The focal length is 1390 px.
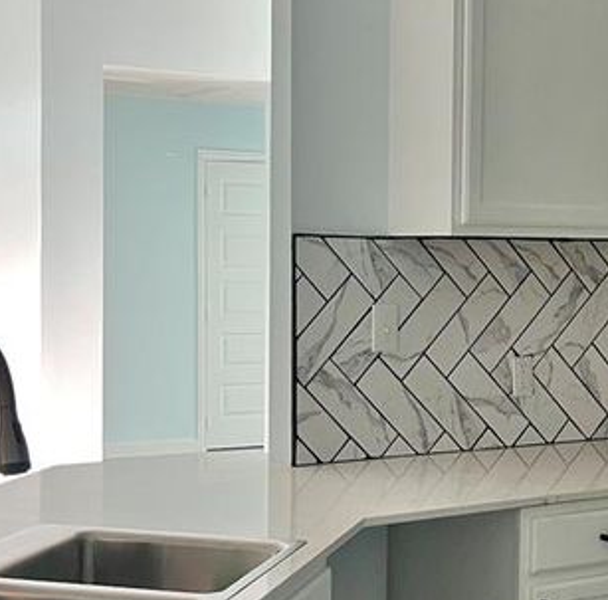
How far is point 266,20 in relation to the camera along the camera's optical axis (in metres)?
7.37

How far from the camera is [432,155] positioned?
318cm

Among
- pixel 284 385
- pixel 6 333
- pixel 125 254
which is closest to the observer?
pixel 284 385

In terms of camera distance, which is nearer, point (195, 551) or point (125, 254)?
point (195, 551)

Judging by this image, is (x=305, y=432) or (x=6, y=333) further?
(x=6, y=333)

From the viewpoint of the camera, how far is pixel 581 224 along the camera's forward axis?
325 cm

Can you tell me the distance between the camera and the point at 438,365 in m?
3.48

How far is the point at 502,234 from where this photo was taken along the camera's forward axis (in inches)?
124

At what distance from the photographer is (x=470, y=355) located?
3.53 m

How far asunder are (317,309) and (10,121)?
3.71 metres

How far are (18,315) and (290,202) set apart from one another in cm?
382

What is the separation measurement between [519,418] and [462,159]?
2.71 feet

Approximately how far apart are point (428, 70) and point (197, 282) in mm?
5950

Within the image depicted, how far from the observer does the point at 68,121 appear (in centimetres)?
691

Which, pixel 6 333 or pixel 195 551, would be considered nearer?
pixel 195 551

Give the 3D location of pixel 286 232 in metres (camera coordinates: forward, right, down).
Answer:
(3.26, -0.04, -0.16)

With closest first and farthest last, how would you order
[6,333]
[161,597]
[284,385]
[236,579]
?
[161,597] → [236,579] → [284,385] → [6,333]

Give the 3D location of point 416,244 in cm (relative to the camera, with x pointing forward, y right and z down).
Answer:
(343, 28, -14)

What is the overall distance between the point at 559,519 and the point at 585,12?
1.19 meters

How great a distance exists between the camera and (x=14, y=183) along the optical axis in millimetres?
6690

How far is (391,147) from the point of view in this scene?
3.36 m

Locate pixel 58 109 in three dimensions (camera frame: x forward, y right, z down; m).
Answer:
(6.88, -1.18, -0.92)

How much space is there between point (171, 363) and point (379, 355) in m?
5.74
